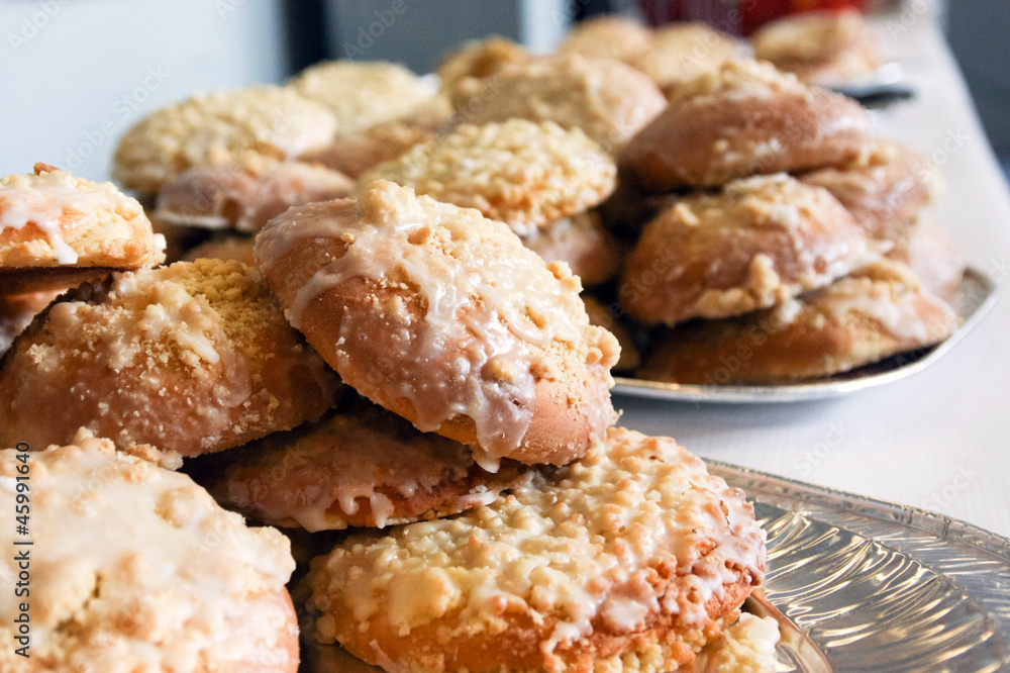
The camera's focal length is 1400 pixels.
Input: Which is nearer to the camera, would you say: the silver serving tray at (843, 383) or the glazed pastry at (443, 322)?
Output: The glazed pastry
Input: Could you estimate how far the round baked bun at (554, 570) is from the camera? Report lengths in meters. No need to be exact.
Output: 0.34 meters
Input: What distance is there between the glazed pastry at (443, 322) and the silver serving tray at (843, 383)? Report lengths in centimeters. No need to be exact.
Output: 21 centimeters
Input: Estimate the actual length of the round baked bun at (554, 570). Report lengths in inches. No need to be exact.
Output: 4 inches
